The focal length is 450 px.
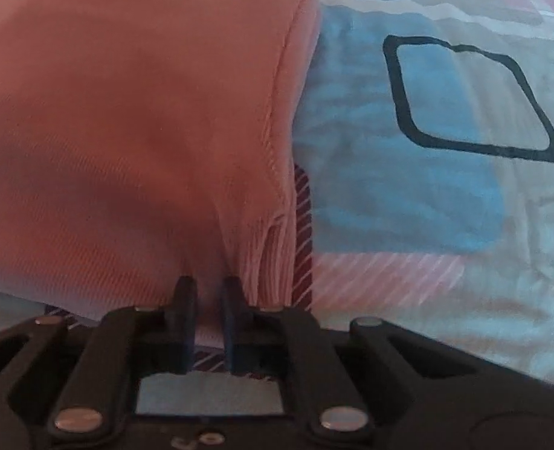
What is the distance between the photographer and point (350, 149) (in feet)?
0.776

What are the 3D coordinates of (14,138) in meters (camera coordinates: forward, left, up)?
(0.157, 0.105, 0.034)

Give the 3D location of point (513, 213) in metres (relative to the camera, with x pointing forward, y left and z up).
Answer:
(0.222, -0.130, 0.004)

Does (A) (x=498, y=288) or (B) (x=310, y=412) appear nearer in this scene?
(B) (x=310, y=412)

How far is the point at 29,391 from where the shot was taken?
0.063 meters

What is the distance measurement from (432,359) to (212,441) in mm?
45

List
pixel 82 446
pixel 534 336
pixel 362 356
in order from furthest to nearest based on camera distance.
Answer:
pixel 534 336 > pixel 362 356 > pixel 82 446

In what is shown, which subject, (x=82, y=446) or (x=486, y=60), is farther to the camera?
(x=486, y=60)

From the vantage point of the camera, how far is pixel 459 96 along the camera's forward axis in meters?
0.278

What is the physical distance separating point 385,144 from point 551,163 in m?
0.119

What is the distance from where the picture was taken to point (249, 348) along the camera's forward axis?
3.75 inches

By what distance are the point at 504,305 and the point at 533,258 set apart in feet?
0.126

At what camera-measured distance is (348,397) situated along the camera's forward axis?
66 millimetres

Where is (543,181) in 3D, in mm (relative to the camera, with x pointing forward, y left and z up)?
(240, -164, 23)

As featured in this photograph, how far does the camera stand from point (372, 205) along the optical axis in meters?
0.215

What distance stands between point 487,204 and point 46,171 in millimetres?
213

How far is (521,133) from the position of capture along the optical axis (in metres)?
0.265

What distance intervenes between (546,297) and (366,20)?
24.7 cm

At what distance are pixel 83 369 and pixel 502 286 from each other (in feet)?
0.617

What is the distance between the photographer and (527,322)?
0.183m

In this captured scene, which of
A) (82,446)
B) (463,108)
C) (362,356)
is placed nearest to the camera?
(82,446)

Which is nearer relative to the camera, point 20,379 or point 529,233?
point 20,379

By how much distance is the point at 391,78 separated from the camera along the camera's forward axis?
282 mm
